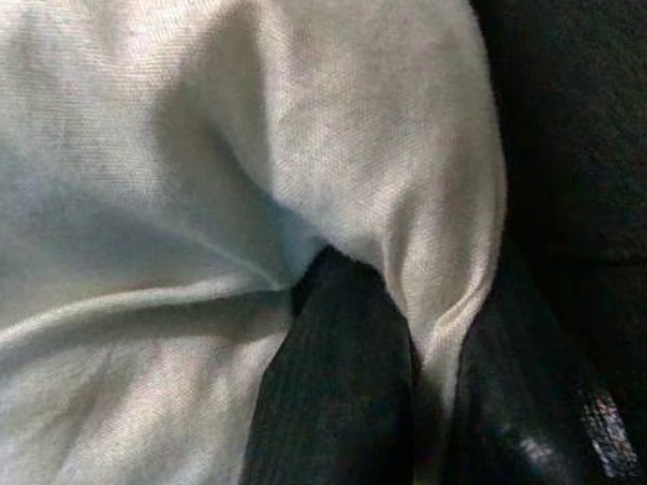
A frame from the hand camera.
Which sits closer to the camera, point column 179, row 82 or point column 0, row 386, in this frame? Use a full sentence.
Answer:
In the comparison between point column 179, row 82 and point column 0, row 386, the closer to the camera is point column 179, row 82.
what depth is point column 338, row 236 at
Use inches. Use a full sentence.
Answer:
In this image, the depth of point column 338, row 236 is roughly 2.7 inches.
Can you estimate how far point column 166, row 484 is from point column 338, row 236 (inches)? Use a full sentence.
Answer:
The 3D distance between point column 338, row 236 and point column 166, row 484 comes to 1.7 inches.
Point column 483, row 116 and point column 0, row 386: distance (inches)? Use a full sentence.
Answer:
The distance of point column 483, row 116 from point column 0, row 386 is about 2.8 inches.
